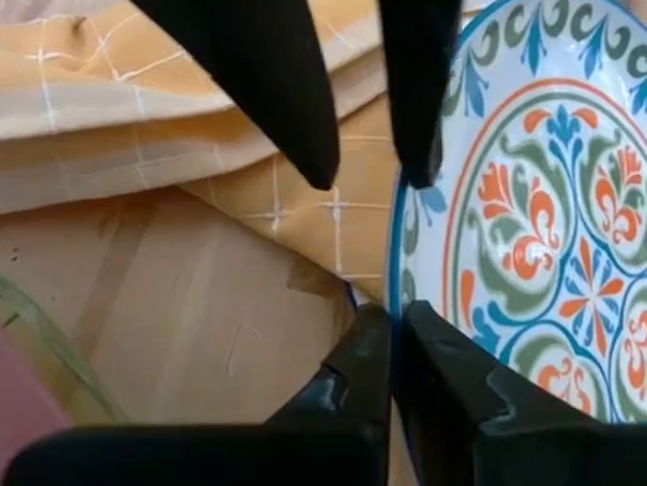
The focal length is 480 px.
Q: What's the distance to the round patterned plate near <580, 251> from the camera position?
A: around 153 millimetres
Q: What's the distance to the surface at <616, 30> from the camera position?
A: around 160 millimetres
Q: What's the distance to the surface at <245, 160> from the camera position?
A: around 216 millimetres
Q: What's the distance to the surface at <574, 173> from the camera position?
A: around 155 millimetres
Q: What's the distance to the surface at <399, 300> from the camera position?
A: around 102 millimetres
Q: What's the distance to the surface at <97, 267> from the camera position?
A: around 228 millimetres
